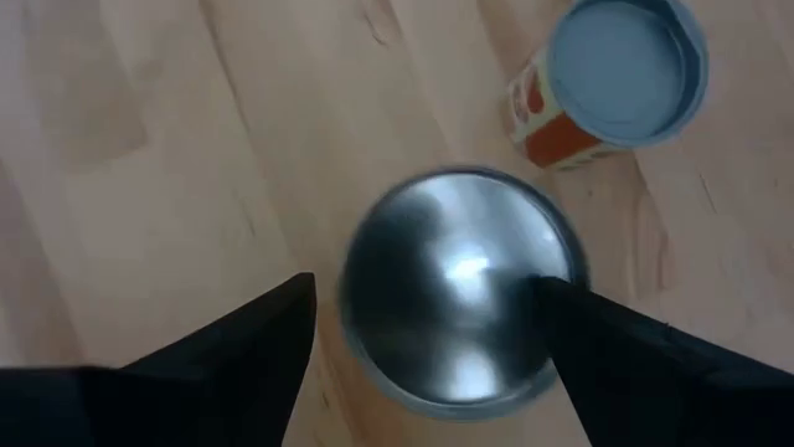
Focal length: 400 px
Sideways adjustment for the can located at (x=608, y=91), in cm? 7 centimetres right
Quick one: in the hand's frame, is the can located at (x=608, y=91) up or down from the tool line, and how far, in cm? 5 centimetres up
Looking down the gripper's axis, how far ahead of the tips is the can located at (x=608, y=91), in cm? 7 centimetres
